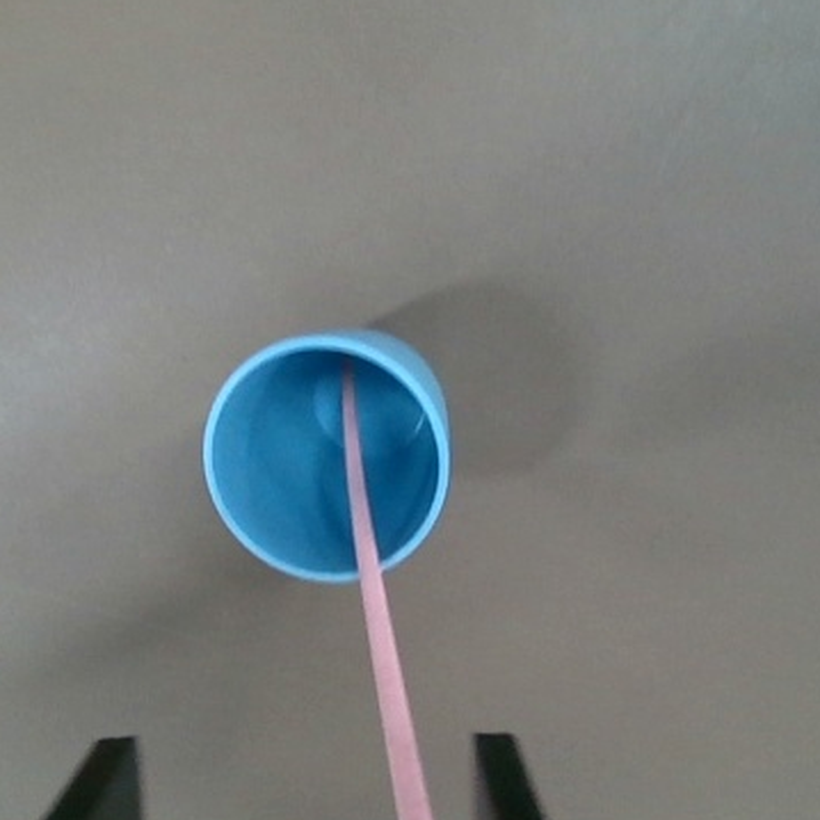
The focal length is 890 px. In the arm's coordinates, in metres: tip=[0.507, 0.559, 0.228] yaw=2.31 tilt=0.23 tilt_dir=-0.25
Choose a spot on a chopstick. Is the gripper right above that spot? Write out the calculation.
Chopstick: pixel (387, 686)
Spot straight below the gripper: (384, 586)
Error right in the picture: about 0.006 m
Error up in the picture: about -0.011 m
Picture right, in the arm's axes = (cos(yaw), sin(yaw)) = (cos(2.31), sin(2.31)) = (-0.674, 0.739)
Picture up, in the arm's axes = (-sin(yaw), cos(yaw)) = (-0.739, -0.674)
Move = error right * picture right + error up * picture up = 0.006 * (-0.674, 0.739) + (-0.011) * (-0.739, -0.674) = (0.004, 0.012) m
Target = tip + move = (0.507, 0.559) + (0.004, 0.012) = (0.511, 0.571) m
Distance to move = sqrt(0.004^2 + 0.012^2) = 0.013 m
Lined up (within 0.02 m)? 0.013 < 0.02, so yes
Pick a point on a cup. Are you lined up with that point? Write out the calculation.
Cup: pixel (291, 480)
Spot straight below the gripper: (384, 586)
Error right in the picture: about -0.051 m
Error up in the picture: about 0.005 m
Picture right, in the arm's axes = (cos(yaw), sin(yaw)) = (cos(2.31), sin(2.31)) = (-0.674, 0.739)
Picture up, in the arm's axes = (-sin(yaw), cos(yaw)) = (-0.739, -0.674)
Move = error right * picture right + error up * picture up = -0.051 * (-0.674, 0.739) + 0.005 * (-0.739, -0.674) = (0.031, -0.041) m
Target = tip + move = (0.507, 0.559) + (0.031, -0.041) = (0.538, 0.518) m
Distance to move = sqrt(0.031^2 + (-0.041)^2) = 0.051 m
Lined up (within 0.02 m)? 0.051 >= 0.02, so no
